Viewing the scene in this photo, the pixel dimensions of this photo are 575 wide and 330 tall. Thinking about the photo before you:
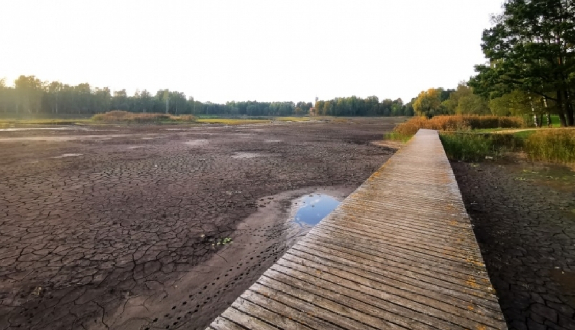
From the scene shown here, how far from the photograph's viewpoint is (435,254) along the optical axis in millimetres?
3717

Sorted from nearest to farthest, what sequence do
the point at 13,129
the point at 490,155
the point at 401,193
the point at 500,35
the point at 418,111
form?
the point at 401,193 → the point at 490,155 → the point at 500,35 → the point at 13,129 → the point at 418,111

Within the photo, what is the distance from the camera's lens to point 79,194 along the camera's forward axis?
8438 millimetres

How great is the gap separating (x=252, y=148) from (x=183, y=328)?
55.9 feet

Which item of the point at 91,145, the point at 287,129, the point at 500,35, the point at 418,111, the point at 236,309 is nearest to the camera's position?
the point at 236,309

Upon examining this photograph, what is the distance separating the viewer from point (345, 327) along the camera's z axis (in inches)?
95.0

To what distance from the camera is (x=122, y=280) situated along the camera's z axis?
14.4 feet

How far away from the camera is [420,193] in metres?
6.47

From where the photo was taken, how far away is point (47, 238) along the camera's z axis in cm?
561

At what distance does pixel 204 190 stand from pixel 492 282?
7.90 m

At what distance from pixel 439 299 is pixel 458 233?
195 cm

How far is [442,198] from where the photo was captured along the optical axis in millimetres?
6043

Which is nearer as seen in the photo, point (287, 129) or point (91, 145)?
point (91, 145)

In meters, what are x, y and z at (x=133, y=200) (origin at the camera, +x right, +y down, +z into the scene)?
(-4.53, 1.05, 8.08)

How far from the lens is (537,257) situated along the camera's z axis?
510cm

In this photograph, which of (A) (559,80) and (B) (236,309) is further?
(A) (559,80)

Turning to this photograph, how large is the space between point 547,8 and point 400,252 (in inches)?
1129

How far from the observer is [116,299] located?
392 cm

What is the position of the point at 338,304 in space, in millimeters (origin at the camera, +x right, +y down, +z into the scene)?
(501, 1374, 2713)

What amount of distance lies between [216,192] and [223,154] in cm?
825

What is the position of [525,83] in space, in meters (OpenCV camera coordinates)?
(18.84, -6.42, 21.80)

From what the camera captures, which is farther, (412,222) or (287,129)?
(287,129)

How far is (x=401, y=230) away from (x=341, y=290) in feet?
6.76
